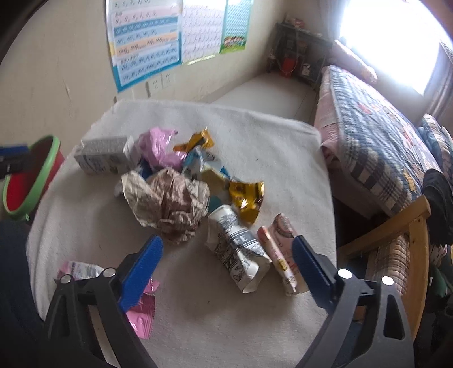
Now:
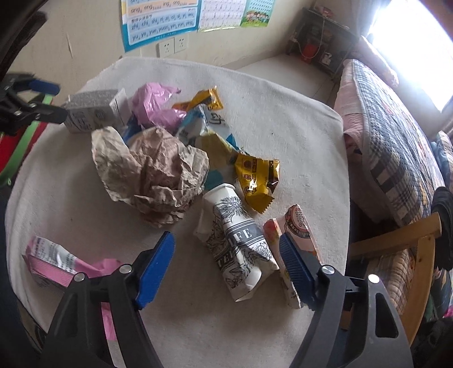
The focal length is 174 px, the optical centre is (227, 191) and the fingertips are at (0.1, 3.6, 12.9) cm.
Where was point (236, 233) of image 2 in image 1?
[235, 238]
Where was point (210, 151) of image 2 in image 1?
[209, 182]
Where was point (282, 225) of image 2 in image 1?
[272, 231]
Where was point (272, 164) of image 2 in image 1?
[257, 186]
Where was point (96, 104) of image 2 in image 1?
[111, 151]
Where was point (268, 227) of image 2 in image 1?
[260, 233]
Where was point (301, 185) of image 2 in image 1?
[286, 197]
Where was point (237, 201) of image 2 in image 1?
[234, 217]
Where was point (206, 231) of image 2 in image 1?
[213, 242]
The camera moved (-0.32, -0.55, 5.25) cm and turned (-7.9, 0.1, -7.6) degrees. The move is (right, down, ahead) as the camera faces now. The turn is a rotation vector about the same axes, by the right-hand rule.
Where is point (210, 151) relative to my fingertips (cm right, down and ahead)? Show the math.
In image 1: (209, 182)
Lens distortion: small
Corrected for the turn = (209, 182) rotated by (7.9, -0.1, 7.6) degrees = (211, 155)
Shift in y = 155 - 151 = 4 px, too small to triangulate
Depth ~ 16.1 cm
Right of the camera = (x - centre x) * depth / focal length = (210 - 227) * 16.1 / 174 = -1.6 cm
Down from the camera = (y - centre y) * depth / focal length = (151 - 191) * 16.1 / 174 = -3.7 cm
Offset = (right, down, depth) - fingertips = (-1.6, -3.7, 16.1) - (0.1, 3.6, 12.9) = (-1.7, -7.3, 3.2) cm
Would closing now pinch that exact spot? no
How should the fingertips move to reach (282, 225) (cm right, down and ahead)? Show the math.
In image 1: (272, 231)
Lens distortion: too large to triangulate
Depth ~ 16.3 cm
Right of the camera ~ 5.4 cm
Down from the camera ~ 3.4 cm
Offset = (right, down, depth) - fingertips = (5.4, 3.4, 16.3) - (0.1, 3.6, 12.9) = (5.3, -0.2, 3.4) cm
Would closing now pinch that exact spot? no
